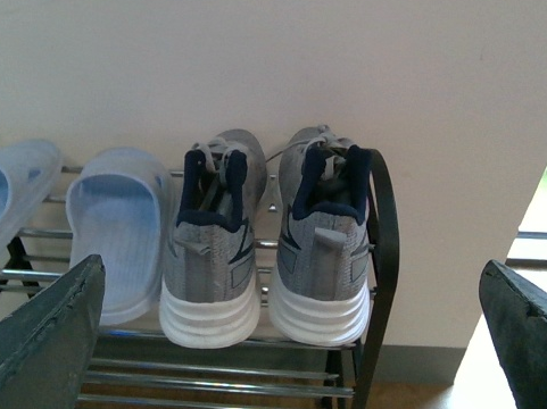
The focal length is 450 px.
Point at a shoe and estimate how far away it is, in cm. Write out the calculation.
Pixel: (212, 290)
Opposite edges: (173, 236), (252, 240)
Span in pixels = sqrt((252 - 173)^2 + (240 - 236)^2) = 79 px
True span: about 6.4 cm
Distance = focal length * true span / span in pixels = 450 * 6.4 / 79 = 36.5 cm
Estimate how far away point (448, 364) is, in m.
0.832
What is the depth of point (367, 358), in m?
0.380
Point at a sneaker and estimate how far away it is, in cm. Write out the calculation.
Pixel: (317, 292)
Opposite edges: (280, 235), (367, 236)
Span in pixels = sqrt((367 - 280)^2 + (236 - 235)^2) = 87 px
True span: about 6.6 cm
Distance = focal length * true span / span in pixels = 450 * 6.6 / 87 = 34.1 cm
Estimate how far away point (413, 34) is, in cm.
49.2
